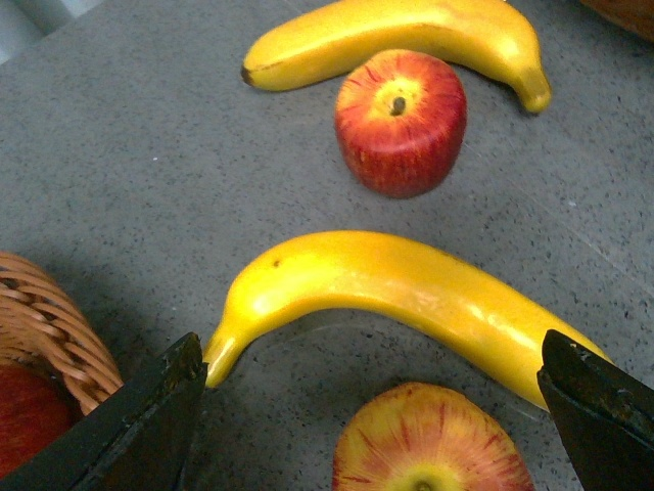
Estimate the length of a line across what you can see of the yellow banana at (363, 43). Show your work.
Physical size ≈ 16.9 cm
Endpoints: (264, 35), (540, 58)
Apparent size = √((540 - 264)² + (58 - 35)²) = 277 px
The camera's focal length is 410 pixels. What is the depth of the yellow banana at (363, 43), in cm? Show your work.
Depth = focal length × physical size / apparent size = 410 × 16.9 / 277 = 25.0 cm
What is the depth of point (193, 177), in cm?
27.1
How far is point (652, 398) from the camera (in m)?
0.075
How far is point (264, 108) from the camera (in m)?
0.286
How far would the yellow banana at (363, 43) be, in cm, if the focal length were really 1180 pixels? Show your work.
Depth = focal length × physical size / apparent size = 1180 × 16.9 / 277 = 72.0 cm
